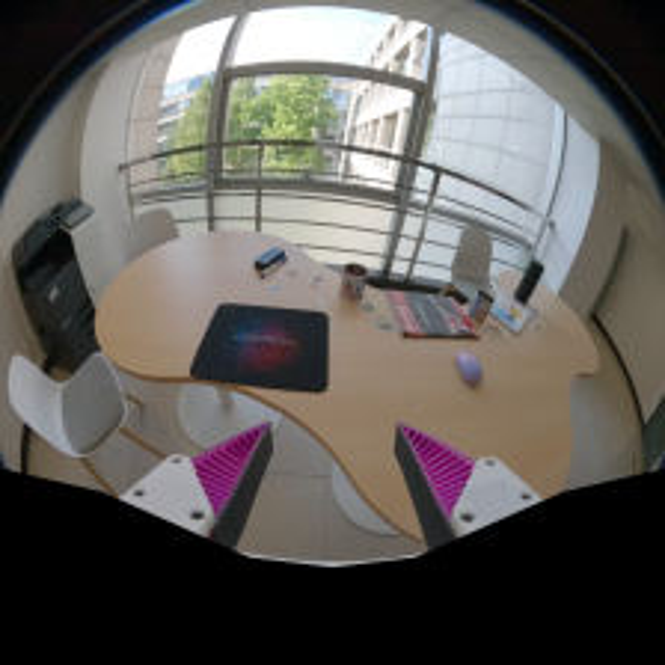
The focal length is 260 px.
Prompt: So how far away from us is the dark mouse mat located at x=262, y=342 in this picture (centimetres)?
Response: 58.1 centimeters

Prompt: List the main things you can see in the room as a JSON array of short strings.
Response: ["table", "chairs", "mouse mat", "computer mouse", "mugs", "magazine", "stapler", "black cylinder", "printer", "window", "metal railing"]

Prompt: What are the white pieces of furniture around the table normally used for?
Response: Sitting on

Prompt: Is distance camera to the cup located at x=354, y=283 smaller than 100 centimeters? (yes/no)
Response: yes

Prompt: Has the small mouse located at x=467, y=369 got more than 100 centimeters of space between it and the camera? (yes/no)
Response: no

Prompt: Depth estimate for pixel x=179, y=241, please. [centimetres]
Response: 93.2 centimeters

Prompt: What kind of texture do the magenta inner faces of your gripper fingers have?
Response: Ridged, with parallel ribs

